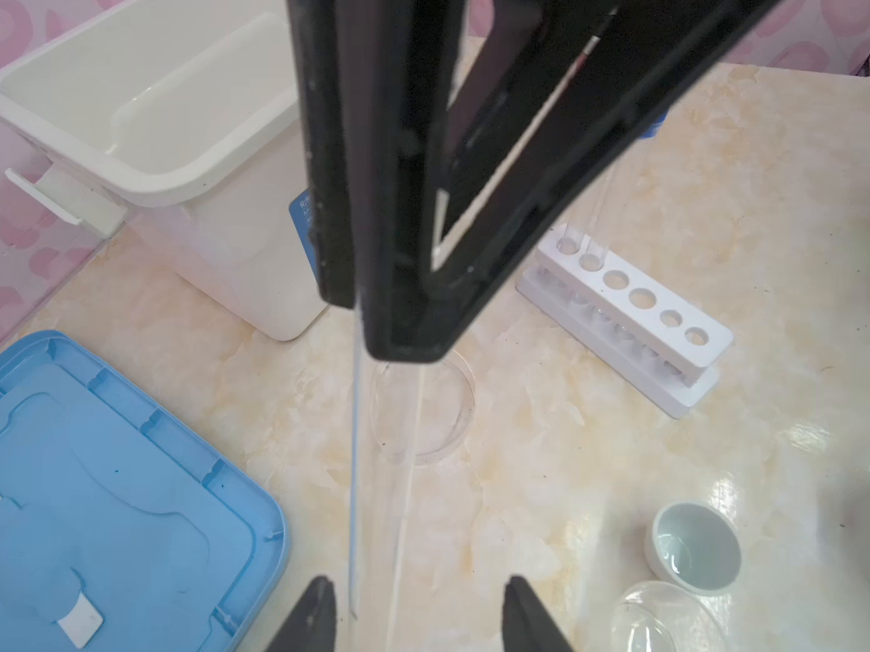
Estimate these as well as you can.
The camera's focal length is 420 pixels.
Question: Imagine arms parked at each side of the frame. Which arm, left or right, would need to stretch more to reach the white bin seen at <153, 102>?
Answer: right

Question: Would a gripper nudging the petri dish seen at <669, 646> straight to the image's closest side edge push it right or left?
Answer: right

